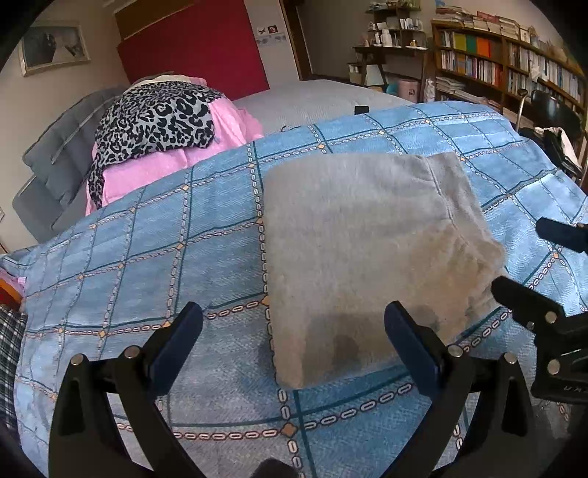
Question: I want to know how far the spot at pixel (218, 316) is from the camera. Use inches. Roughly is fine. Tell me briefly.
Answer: 9in.

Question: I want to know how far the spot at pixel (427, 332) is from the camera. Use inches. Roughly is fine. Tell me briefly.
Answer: 3in.

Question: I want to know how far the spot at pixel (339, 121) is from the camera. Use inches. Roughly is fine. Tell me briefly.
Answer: 17in.

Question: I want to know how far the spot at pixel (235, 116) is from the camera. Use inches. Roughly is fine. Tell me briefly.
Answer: 29in.

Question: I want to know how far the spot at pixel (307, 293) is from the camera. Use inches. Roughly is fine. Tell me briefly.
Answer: 6in.

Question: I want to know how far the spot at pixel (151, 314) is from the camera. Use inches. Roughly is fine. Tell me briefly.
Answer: 9in.

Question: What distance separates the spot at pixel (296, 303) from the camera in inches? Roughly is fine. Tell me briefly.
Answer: Depth: 6in.

